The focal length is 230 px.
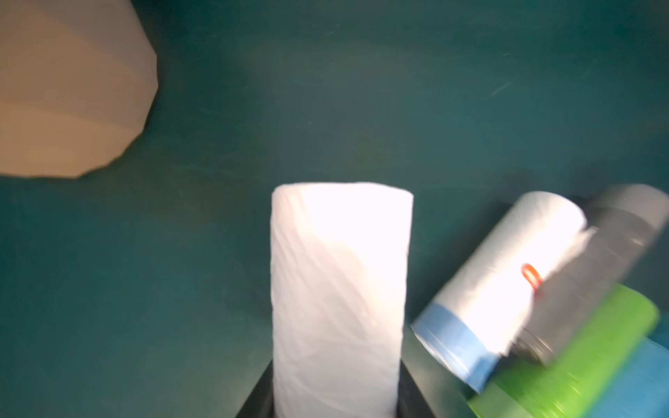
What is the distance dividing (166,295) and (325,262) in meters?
0.186

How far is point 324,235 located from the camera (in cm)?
6.2

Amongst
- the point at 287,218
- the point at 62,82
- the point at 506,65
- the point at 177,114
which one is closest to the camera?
the point at 287,218

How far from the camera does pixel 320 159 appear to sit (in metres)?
0.205

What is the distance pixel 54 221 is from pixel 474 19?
1.321 feet

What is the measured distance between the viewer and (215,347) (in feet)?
0.616

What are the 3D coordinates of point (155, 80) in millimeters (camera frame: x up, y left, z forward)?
(105, 141, 188)

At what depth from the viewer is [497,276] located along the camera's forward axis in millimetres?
169

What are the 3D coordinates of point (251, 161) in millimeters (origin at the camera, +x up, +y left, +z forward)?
(46, 68, 200)

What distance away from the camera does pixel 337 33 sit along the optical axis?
0.214m

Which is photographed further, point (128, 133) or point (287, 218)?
point (128, 133)

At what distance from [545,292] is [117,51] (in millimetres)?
332

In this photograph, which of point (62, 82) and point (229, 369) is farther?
point (229, 369)

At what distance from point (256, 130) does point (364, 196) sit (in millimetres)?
171

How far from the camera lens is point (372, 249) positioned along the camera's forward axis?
0.063 m

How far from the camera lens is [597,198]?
0.651 ft

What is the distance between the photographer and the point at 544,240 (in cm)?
17.4

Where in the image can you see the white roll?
(340, 289)
